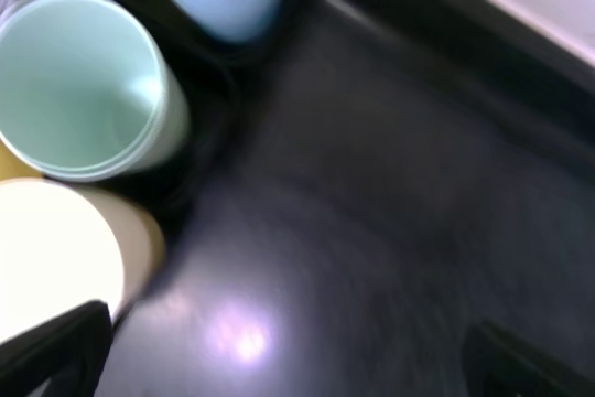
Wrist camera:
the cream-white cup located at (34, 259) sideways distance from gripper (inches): 4 left
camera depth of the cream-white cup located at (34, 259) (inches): 6
